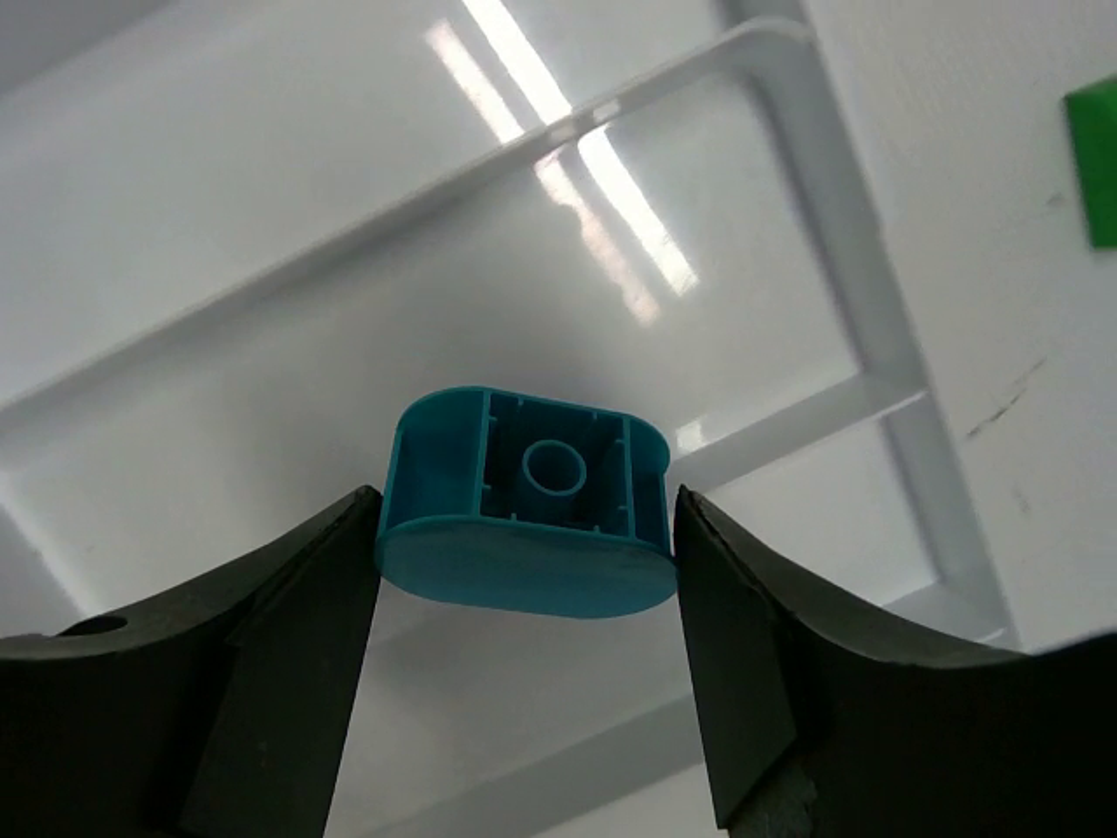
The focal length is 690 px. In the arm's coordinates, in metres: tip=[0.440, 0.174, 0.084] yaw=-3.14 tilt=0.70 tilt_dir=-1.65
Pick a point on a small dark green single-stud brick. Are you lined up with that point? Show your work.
Small dark green single-stud brick: at (1091, 105)
Going straight down, the gripper lands at: (530, 505)
Gap right in the picture ≈ 0.161 m
Gap up in the picture ≈ 0.101 m
Picture right, in the arm's axes = (cos(yaw), sin(yaw)) = (cos(-3.14), sin(-3.14)) = (-1.000, -0.002)
Picture up, in the arm's axes = (-sin(yaw), cos(yaw)) = (0.002, -1.000)
Move = gap right × picture right + gap up × picture up = 0.161 × (-1.000, -0.002) + 0.101 × (0.002, -1.000) = (-0.161, -0.101) m
Target = tip + move = (0.440, 0.174) + (-0.161, -0.101) = (0.279, 0.073) m
Length of the move = √((-0.161)² + (-0.101)²) = 0.190 m
Lined up (within 0.02 m)? 0.190 ≥ 0.02, so no
